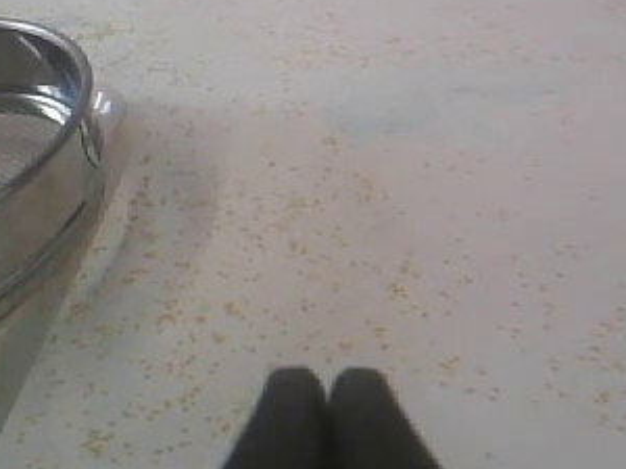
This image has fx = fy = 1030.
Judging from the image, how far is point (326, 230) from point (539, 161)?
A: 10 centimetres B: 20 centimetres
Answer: A
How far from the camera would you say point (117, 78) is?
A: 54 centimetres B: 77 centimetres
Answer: A
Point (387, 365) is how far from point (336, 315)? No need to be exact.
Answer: 3 centimetres.
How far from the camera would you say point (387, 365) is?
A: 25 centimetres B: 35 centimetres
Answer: B
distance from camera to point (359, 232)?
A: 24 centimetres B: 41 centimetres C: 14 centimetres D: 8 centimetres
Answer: B
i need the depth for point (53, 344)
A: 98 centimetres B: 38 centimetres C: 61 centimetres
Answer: B
